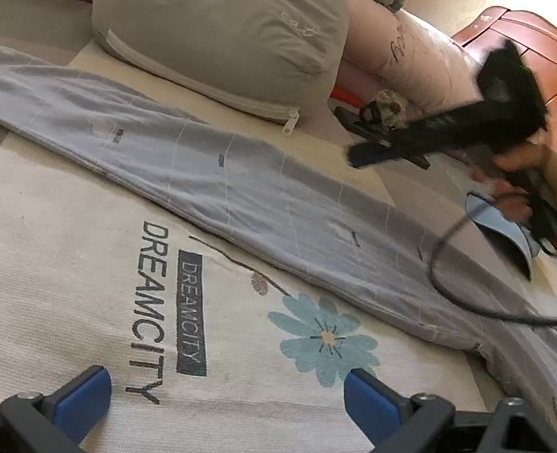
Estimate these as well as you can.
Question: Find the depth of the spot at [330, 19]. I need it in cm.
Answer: I'd estimate 46.3 centimeters.

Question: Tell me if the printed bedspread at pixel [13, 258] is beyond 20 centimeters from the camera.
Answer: No

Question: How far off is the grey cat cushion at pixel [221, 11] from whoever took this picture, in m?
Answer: About 0.384 meters from the camera.

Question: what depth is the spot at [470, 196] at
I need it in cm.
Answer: Estimated at 62.6 centimeters.

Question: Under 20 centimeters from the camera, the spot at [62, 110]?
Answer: No

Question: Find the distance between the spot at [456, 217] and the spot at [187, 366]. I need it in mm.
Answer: 457 millimeters

